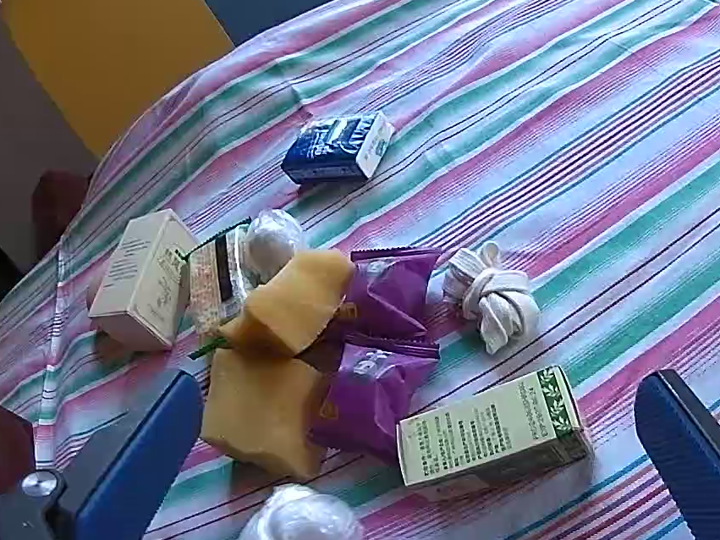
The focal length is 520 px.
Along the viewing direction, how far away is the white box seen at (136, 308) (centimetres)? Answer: 31.8 centimetres.
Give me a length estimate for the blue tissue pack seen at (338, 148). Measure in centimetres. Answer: 8.0 centimetres.
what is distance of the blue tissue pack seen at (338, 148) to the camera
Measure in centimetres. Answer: 36.8 centimetres.
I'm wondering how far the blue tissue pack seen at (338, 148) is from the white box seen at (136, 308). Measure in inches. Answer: 7.3 inches.
